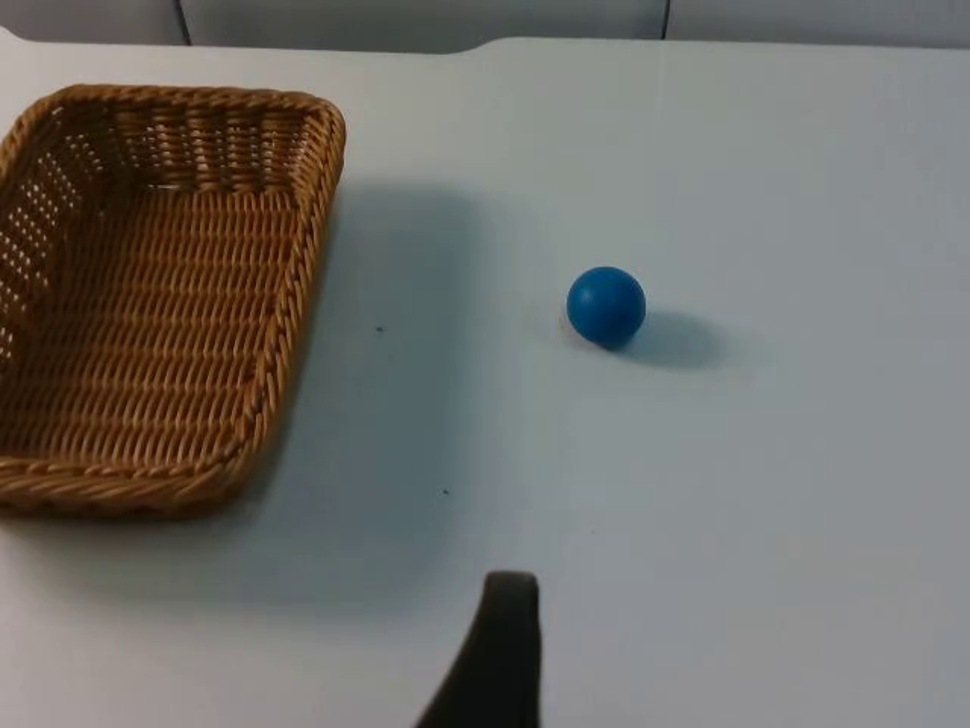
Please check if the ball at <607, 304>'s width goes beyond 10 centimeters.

no

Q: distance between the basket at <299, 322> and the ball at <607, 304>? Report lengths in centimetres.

16.5 centimeters

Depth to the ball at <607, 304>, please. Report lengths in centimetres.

50.0 centimeters

